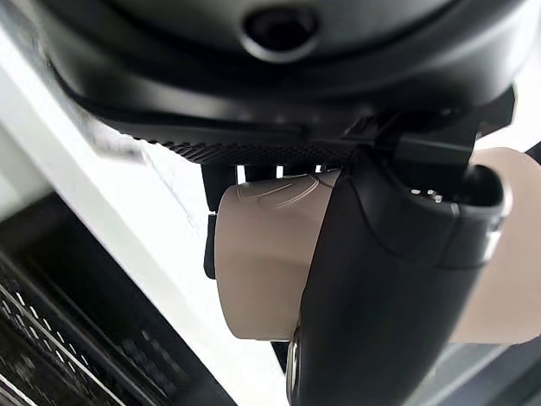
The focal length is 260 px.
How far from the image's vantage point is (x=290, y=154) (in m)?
0.087

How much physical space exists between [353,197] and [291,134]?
0.078ft

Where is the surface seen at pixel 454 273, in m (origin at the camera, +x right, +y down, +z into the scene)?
(0.045, 0.017, 0.061)

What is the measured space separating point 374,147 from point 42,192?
415 mm

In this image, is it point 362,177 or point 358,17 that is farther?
point 362,177

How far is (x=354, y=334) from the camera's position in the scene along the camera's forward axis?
0.247ft

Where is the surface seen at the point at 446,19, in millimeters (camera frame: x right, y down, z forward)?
(27, -28, 40)

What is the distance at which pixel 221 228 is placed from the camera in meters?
0.121

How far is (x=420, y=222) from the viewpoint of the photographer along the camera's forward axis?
0.058 metres

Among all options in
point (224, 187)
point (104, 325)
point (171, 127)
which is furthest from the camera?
point (104, 325)

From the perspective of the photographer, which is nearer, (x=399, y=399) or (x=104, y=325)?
(x=399, y=399)

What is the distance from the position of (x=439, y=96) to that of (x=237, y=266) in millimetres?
97

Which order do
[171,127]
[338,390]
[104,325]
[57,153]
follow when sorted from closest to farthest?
[171,127] → [338,390] → [57,153] → [104,325]

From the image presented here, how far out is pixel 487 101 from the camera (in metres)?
0.054

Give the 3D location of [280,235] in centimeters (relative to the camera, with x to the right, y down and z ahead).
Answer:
(0.5, 1.5, 11.8)

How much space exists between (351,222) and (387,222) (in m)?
0.010

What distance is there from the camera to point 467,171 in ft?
0.210

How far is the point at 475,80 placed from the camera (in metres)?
0.048

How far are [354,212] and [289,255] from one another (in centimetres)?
5.5

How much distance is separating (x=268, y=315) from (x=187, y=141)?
86mm

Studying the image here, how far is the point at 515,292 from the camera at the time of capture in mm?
99

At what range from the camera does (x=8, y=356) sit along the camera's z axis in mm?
390

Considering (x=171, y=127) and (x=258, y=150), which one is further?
(x=258, y=150)
